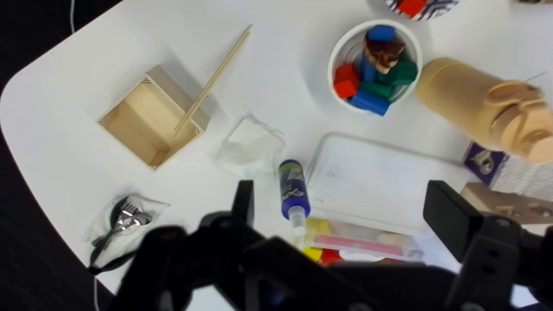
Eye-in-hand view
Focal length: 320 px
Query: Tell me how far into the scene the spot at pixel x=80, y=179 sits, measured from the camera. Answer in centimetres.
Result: Its depth is about 65.0 centimetres.
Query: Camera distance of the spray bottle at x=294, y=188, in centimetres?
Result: About 55.8 centimetres from the camera.
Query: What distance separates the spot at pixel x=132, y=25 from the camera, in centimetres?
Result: Somewhere near 51.1 centimetres.
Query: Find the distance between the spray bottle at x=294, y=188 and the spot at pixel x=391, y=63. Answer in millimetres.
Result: 258 millimetres
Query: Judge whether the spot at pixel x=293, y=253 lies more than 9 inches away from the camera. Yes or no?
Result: No
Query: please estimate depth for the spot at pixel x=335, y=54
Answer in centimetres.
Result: It's 51.5 centimetres away.
